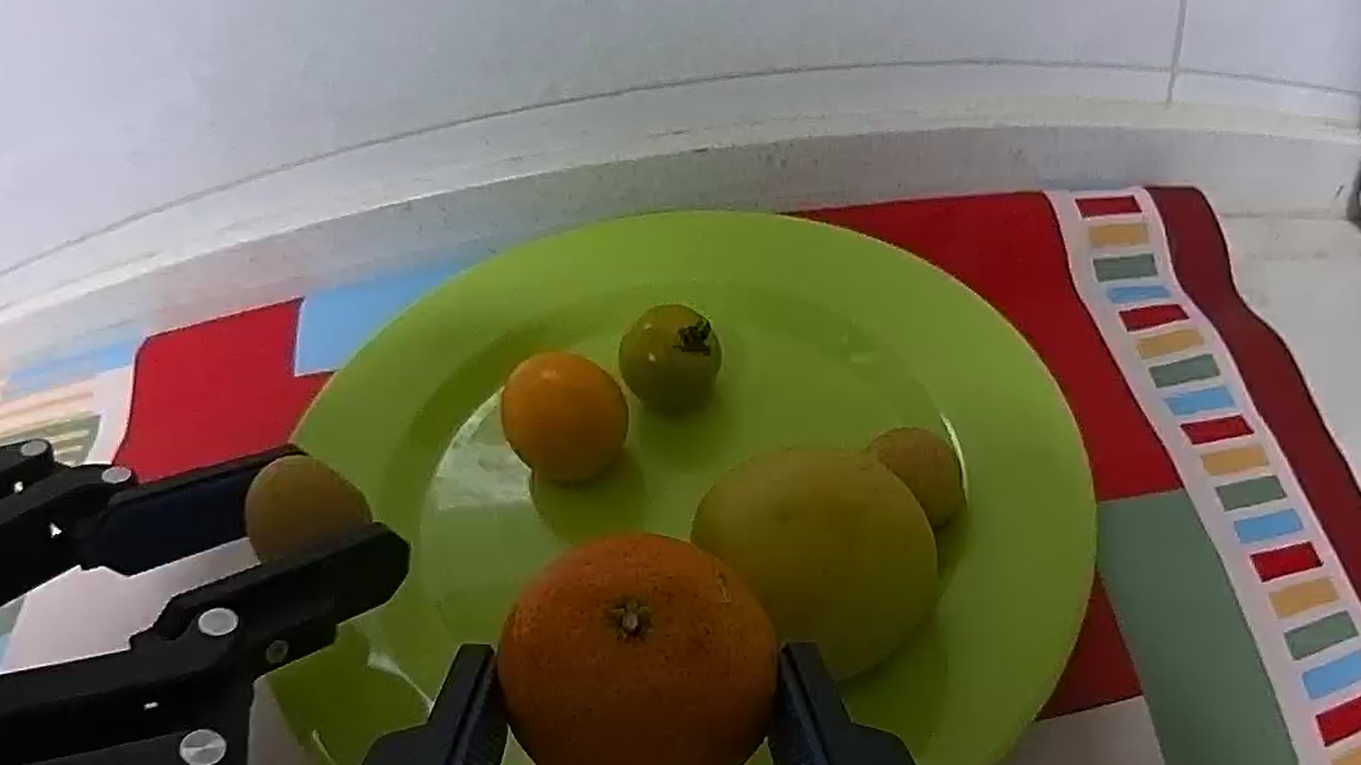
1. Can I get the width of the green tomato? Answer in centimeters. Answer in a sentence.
I'd say 2.9 cm.
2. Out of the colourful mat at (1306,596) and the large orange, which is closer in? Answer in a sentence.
The nearer one is the large orange.
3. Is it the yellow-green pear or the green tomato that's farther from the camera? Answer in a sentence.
The green tomato is further away.
